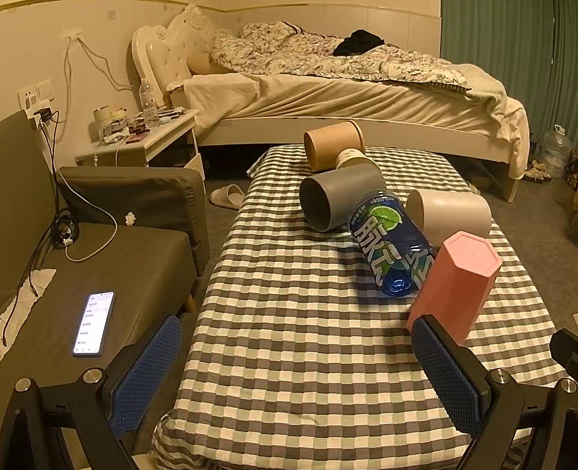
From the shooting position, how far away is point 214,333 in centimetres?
24.6

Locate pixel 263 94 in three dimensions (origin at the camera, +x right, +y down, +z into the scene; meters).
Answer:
(-0.124, -0.670, 1.238)

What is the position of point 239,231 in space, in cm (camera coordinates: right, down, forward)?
(-6.4, -0.5, 36.7)

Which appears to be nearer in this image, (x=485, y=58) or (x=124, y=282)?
(x=124, y=282)

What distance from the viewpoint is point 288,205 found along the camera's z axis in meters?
0.41

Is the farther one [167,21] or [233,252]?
[167,21]

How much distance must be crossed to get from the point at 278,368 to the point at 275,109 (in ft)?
4.17

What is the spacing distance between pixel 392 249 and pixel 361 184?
0.12 m

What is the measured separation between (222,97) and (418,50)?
6.821ft

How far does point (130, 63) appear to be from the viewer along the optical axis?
1.10m

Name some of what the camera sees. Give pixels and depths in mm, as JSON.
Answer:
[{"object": "blue bottle", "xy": [392, 243], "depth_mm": 247}, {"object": "tan cup", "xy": [334, 144], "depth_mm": 453}, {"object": "grey cup", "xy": [338, 201], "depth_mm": 325}, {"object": "unmade bed", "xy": [352, 76], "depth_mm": 1177}, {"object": "lit phone", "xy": [93, 324], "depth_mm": 464}]

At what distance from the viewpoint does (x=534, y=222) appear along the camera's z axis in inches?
46.31

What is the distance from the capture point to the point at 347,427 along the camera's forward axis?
6.85 inches

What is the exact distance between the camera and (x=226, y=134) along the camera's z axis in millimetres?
1350

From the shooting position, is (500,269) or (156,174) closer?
(500,269)

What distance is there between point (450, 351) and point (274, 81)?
138.0cm

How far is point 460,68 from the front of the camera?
4.435 feet

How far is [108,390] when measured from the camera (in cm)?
5.9
